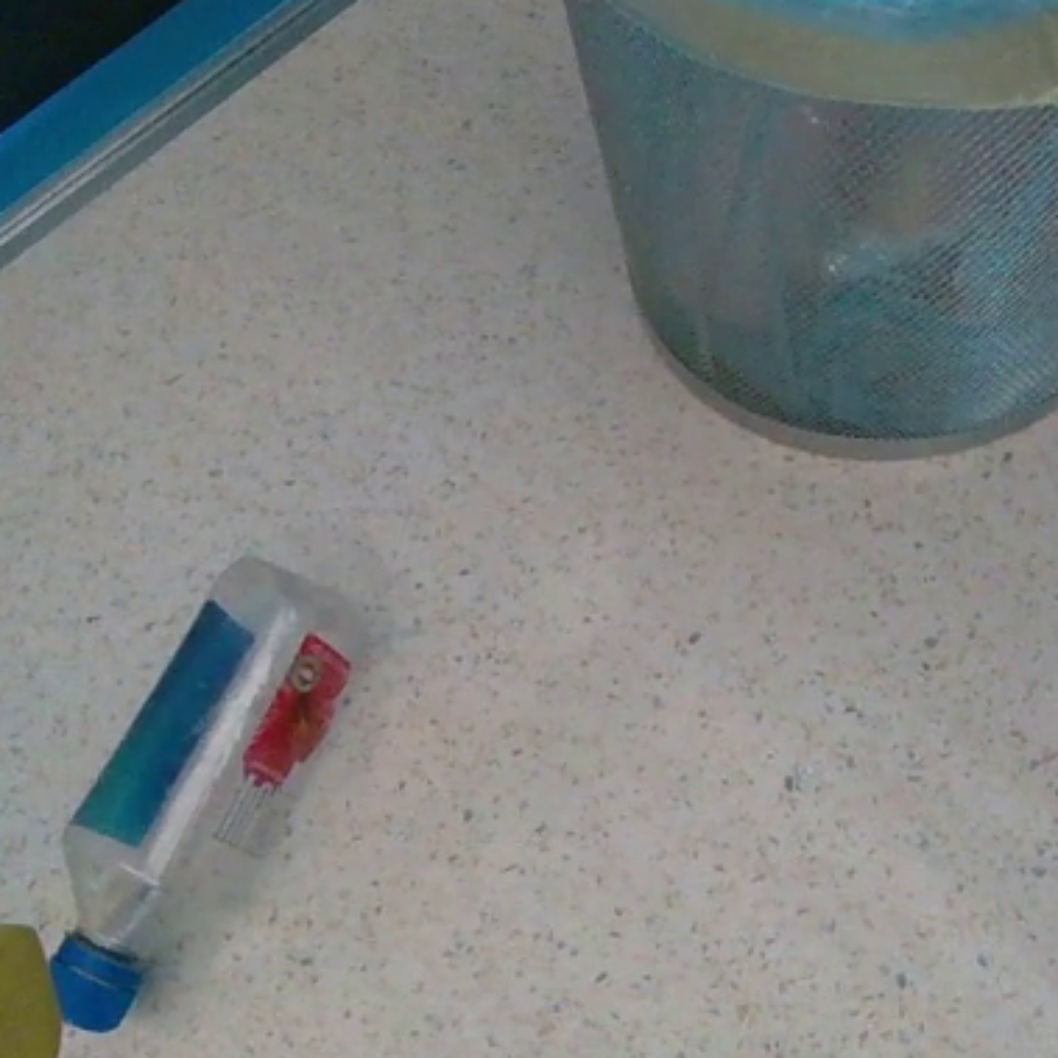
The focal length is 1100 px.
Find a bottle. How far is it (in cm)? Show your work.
Position in the image: (241, 707)
Edges: (113, 755), (263, 847)
Span in pixels = √((263 − 113)² + (847 − 755)²) = 176 px
Real span ≈ 5.9 cm
Depth = focal length × real span / span in pixels = 1100 × 5.9 / 176 = 36.9 cm
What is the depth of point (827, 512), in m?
0.423
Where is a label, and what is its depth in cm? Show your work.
Position in the image: (302, 707)
Edges: (262, 787), (332, 647)
Span in pixels = √((332 − 262)² + (787 − 647)²) = 157 px
Real span ≈ 5.3 cm
Depth = focal length × real span / span in pixels = 1100 × 5.3 / 157 = 37.1 cm
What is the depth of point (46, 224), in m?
0.567
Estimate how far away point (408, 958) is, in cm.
37.3
